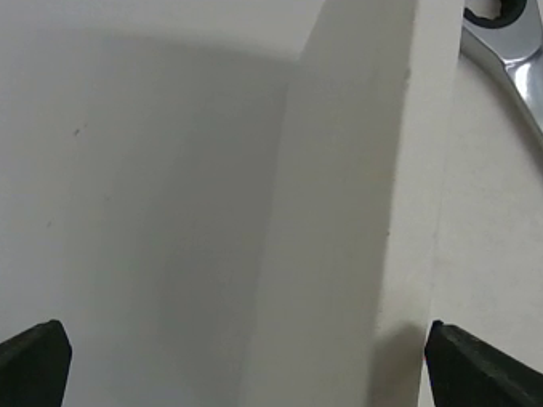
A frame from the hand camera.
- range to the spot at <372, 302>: 6.0 inches
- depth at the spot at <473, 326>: 7.4 inches
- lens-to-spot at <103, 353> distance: 15.5 inches
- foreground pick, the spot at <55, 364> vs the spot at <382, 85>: The spot at <55, 364>
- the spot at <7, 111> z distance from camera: 16.4 inches
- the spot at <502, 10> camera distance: 8.1 inches
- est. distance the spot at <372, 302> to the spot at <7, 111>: 13.3 inches
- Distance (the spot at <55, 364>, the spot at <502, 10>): 6.7 inches
